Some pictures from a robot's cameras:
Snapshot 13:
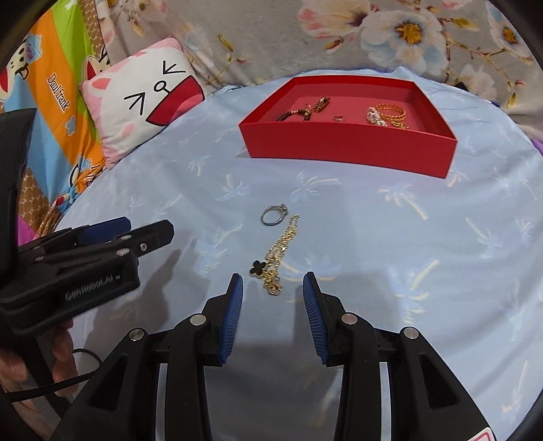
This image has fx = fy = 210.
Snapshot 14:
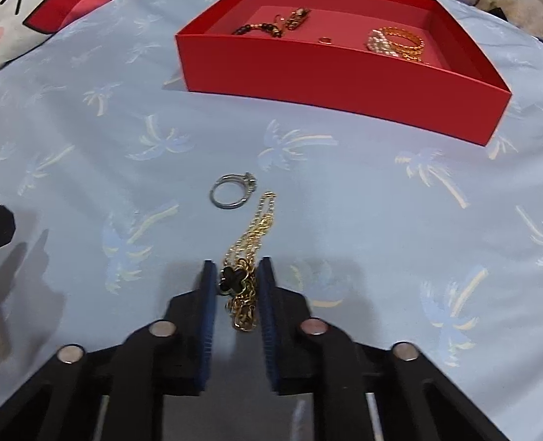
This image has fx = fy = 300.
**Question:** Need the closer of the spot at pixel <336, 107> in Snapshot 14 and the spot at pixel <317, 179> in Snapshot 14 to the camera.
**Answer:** The spot at pixel <317, 179> in Snapshot 14.

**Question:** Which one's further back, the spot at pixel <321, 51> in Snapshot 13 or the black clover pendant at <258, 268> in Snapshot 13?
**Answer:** The spot at pixel <321, 51> in Snapshot 13.

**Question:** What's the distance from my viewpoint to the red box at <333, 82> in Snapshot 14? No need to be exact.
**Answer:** 18 cm.

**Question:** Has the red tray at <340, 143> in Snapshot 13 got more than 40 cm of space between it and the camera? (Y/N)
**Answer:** N.

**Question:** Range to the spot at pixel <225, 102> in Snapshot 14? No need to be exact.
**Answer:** 20 cm.

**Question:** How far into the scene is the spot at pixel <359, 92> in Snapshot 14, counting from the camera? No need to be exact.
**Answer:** 18 cm.

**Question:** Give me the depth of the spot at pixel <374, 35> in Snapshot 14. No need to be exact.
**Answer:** 25 cm.

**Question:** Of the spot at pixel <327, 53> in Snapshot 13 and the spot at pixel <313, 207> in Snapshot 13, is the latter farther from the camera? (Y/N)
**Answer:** N.

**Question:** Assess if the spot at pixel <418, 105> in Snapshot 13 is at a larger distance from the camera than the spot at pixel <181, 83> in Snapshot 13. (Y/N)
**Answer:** N.

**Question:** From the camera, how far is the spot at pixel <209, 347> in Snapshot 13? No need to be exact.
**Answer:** 7 cm.

